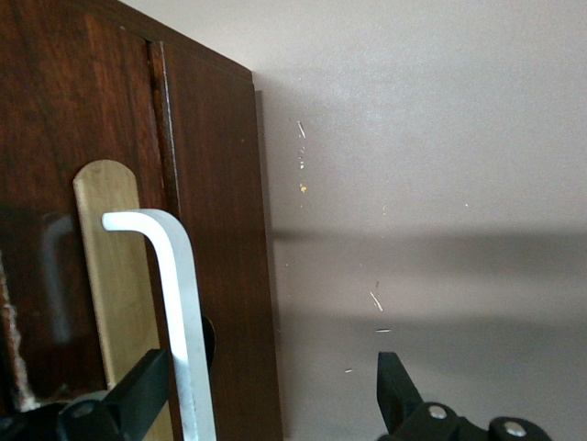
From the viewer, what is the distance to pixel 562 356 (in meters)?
0.23

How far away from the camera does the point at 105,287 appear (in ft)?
0.46

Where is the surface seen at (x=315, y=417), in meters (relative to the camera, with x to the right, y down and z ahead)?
(0.016, 0.166, 0.305)

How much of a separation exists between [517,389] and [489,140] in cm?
17.3

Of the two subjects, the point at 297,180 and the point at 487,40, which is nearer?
the point at 487,40

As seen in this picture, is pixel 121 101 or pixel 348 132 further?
pixel 348 132

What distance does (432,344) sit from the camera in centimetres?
26.1

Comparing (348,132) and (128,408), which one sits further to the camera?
(348,132)

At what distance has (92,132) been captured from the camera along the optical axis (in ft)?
0.45

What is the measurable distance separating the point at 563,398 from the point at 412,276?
0.13 m

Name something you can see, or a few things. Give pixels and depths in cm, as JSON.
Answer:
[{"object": "white bar handle", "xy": [179, 304], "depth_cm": 13.6}]

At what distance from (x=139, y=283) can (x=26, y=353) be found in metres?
0.05

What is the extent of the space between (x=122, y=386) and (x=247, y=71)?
22.1cm

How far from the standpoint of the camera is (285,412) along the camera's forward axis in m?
0.31

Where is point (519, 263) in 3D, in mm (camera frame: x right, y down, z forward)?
(148, 26, 233)

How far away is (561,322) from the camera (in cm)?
23.1

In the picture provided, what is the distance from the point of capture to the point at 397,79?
9.44 inches

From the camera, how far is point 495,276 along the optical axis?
0.786ft
